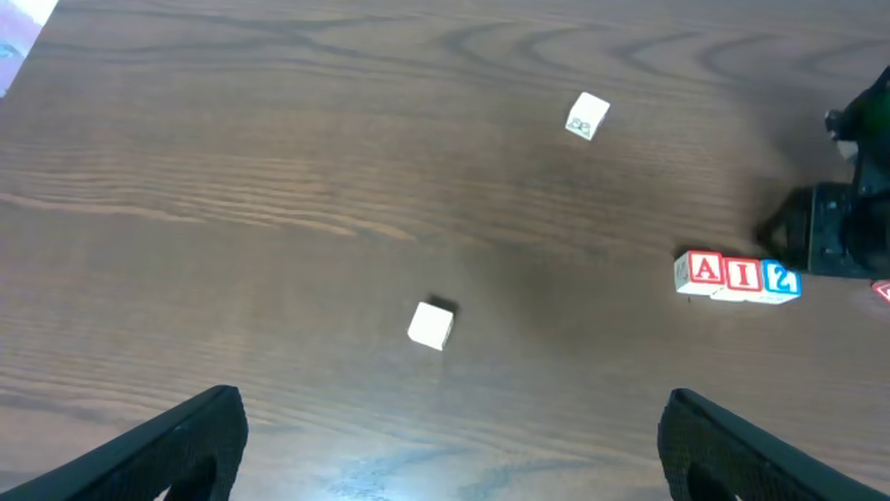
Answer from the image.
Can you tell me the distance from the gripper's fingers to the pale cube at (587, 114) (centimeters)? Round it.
42 centimeters
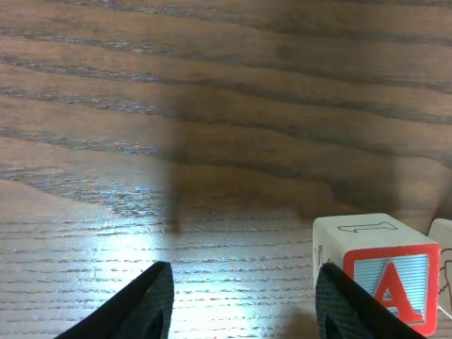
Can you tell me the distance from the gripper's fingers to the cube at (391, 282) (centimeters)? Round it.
4 centimeters
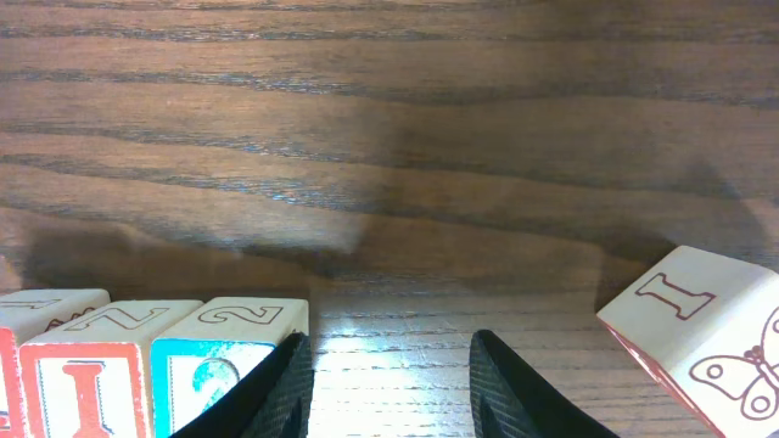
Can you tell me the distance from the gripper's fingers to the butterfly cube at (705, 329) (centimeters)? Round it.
7 centimeters
